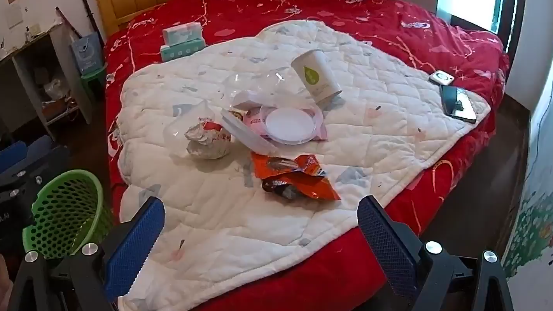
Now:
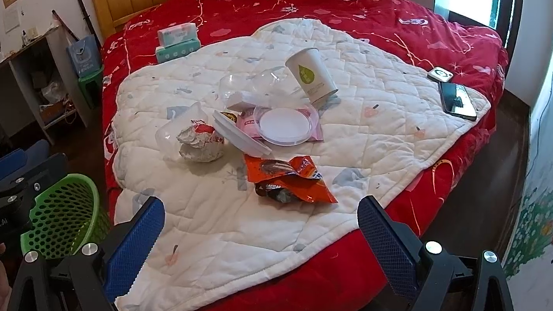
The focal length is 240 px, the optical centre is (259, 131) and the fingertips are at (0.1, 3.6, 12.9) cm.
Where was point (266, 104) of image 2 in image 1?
[272, 104]
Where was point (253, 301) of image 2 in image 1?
[260, 294]
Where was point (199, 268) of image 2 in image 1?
[206, 262]
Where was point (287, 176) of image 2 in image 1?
[293, 173]
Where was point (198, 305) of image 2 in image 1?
[205, 297]
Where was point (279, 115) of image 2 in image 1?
[284, 114]
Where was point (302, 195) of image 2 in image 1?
[307, 192]
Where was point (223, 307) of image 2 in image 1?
[230, 300]
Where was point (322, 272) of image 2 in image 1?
[327, 266]
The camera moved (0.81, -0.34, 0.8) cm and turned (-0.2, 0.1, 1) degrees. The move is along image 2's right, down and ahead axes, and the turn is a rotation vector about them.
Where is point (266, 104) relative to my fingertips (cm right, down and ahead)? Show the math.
Same point in image 1: (272, 104)
Lens distortion: small
With the camera's turn undone = (272, 104) rotated by (0.2, -0.1, -1) degrees = (271, 103)
Disparity in x = 271 - 266 = 5 px, too small to triangulate
Estimated depth ≈ 38.5 cm
Right of the camera = (x - centre x) × depth / focal length = (266 - 259) × 38.5 / 240 = 1.1 cm
Down from the camera = (y - centre y) × depth / focal length = (104 - 131) × 38.5 / 240 = -4.3 cm
Offset = (right, down, depth) - fingertips = (1.1, -4.3, 38.5) - (0.1, 3.6, 12.9) = (1.0, -7.9, 25.6) cm
Would the fingertips close on that exact spot? no
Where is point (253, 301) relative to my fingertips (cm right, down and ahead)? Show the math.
Same point in image 1: (260, 294)
Lens distortion: too large to triangulate
Estimated depth ≈ 16.9 cm
Right of the camera ≈ -0.5 cm
Down from the camera ≈ 14.7 cm
Offset = (right, down, depth) - fingertips = (-0.5, 14.7, 16.9) - (0.1, 3.6, 12.9) = (-0.6, 11.1, 4.0) cm
Would the fingertips close on that exact spot? no
